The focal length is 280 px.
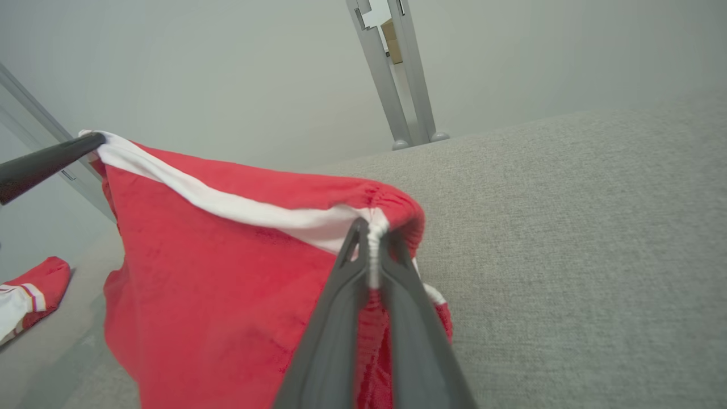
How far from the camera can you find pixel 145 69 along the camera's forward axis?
0.64 meters

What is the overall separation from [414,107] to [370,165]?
0.32 m

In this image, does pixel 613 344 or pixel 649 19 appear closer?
pixel 613 344

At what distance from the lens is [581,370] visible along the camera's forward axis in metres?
0.11

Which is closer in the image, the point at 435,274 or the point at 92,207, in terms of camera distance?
the point at 435,274

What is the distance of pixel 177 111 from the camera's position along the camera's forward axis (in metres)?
0.70

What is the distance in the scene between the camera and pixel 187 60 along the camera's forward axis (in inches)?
23.96

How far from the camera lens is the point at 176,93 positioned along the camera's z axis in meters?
0.67

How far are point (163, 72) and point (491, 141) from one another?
73.7 centimetres

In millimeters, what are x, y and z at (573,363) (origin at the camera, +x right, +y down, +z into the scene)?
(89, 67, 114)

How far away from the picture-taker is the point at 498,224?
0.18 m

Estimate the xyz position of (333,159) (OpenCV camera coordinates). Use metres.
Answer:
(-0.074, -0.110, 0.701)

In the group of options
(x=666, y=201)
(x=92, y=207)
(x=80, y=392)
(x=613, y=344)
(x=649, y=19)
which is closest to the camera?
(x=613, y=344)

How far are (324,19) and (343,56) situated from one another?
0.07 m

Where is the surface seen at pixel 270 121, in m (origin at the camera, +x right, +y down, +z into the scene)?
(-0.219, -0.195, 0.664)

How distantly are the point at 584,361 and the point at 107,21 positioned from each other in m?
0.93

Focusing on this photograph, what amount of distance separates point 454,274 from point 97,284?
1.362ft

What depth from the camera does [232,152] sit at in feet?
2.46

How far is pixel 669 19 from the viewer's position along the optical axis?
397 millimetres

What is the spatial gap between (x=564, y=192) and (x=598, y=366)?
11.3 centimetres

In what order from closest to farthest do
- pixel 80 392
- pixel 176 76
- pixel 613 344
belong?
pixel 613 344, pixel 80 392, pixel 176 76

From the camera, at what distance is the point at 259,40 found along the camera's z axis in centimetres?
55.2

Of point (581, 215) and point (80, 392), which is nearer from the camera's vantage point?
point (581, 215)
